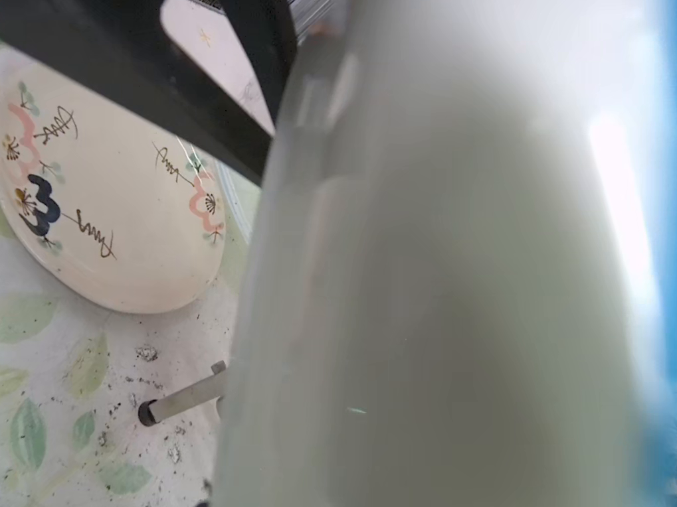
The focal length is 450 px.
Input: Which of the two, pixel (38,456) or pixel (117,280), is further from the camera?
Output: pixel (117,280)
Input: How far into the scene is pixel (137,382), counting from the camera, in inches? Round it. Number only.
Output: 11
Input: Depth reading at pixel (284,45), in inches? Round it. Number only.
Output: 4
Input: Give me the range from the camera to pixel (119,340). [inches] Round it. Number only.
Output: 11
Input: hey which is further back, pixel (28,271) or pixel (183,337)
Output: pixel (183,337)
